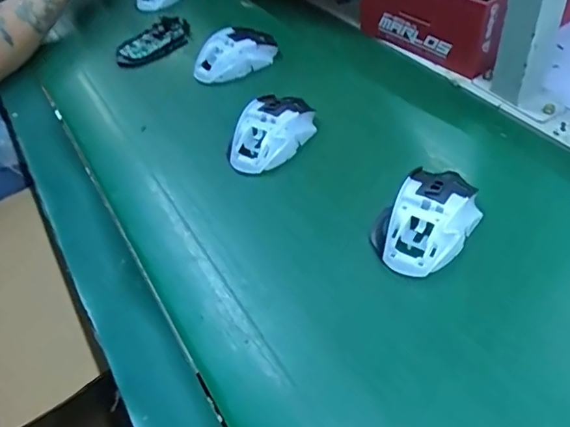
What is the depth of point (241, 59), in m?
0.61
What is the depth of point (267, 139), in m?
0.50
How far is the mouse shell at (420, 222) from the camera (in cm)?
42.2
